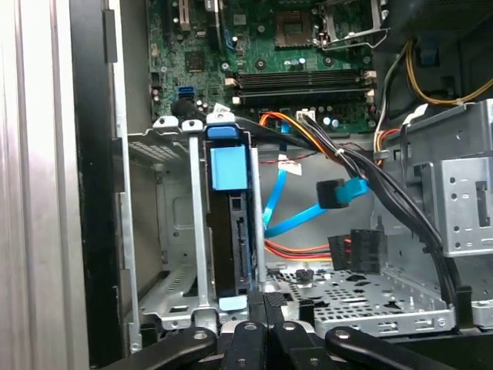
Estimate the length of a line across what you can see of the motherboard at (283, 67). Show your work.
Actual span ~ 24.4 cm
Edge pixels: (149, 67), (372, 67)
Apparent span = 372 - 149 = 223 px
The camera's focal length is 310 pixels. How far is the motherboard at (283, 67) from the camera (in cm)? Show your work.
Distance = focal length * actual span / apparent span = 310 * 24.4 / 223 = 33.9 cm
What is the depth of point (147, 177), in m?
0.31
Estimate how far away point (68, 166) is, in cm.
34.3
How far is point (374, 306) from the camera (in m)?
0.23
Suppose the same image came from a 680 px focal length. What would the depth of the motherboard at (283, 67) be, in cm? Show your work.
Distance = focal length * actual span / apparent span = 680 * 24.4 / 223 = 74.4 cm
